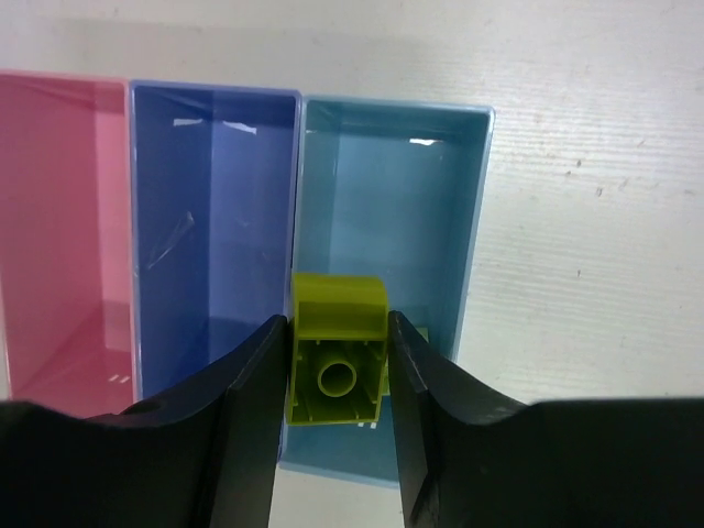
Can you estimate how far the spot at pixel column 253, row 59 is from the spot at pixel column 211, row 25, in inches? 1.2 inches.
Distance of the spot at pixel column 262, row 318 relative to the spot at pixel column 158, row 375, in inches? 2.6 inches.
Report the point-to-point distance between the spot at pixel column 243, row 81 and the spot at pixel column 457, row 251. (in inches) 6.0 inches.
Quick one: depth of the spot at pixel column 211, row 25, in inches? 9.4 inches.
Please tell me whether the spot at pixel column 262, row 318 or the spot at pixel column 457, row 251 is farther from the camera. The spot at pixel column 262, row 318.
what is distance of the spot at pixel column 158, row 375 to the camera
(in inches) 8.8 inches.
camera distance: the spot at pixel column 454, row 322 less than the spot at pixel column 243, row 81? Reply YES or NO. YES.
